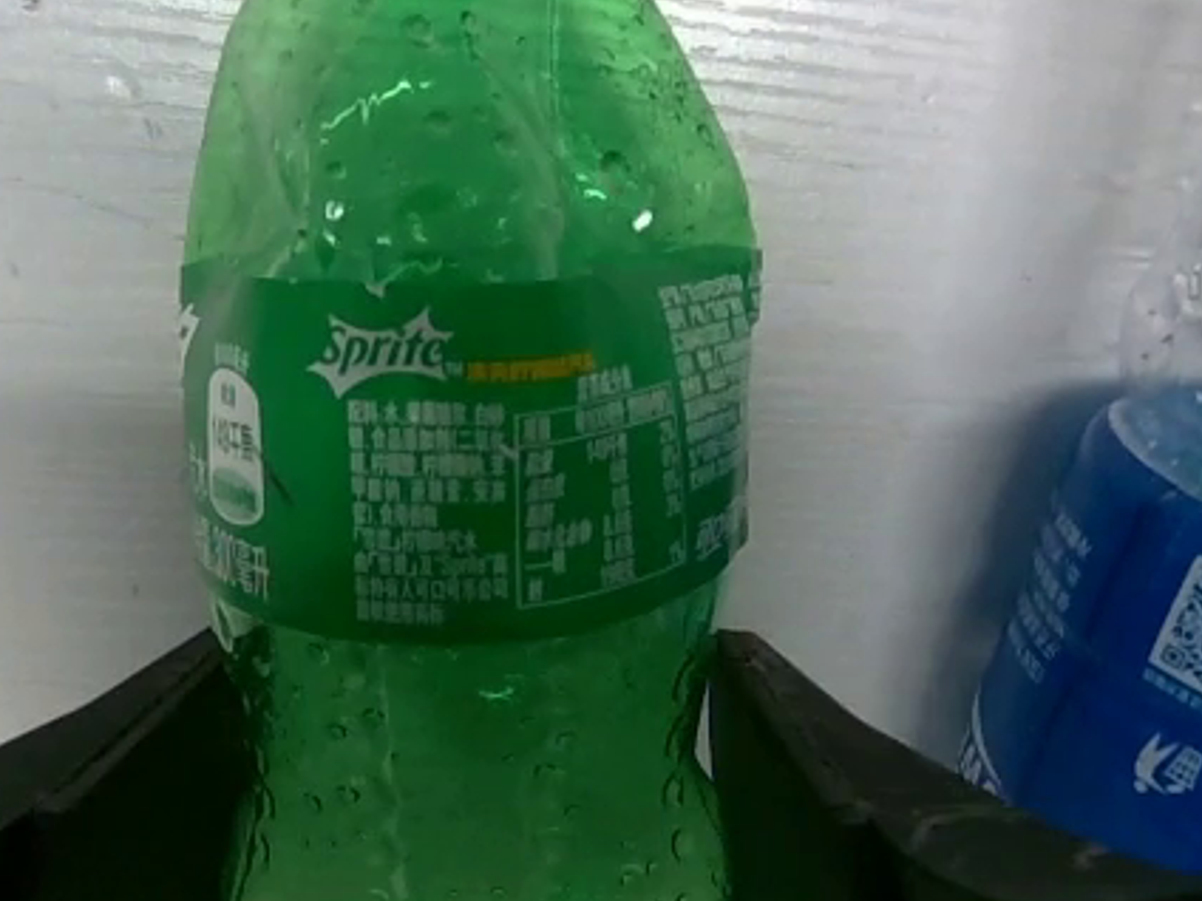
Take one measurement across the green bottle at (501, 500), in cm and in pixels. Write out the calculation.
Actual size ≈ 5.4 cm
Opposite edges: (197, 500), (741, 500)
Size in the image = 741 - 197 = 544 px
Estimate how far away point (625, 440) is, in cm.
10.1
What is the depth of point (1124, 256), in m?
0.149
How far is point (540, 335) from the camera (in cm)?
9.5
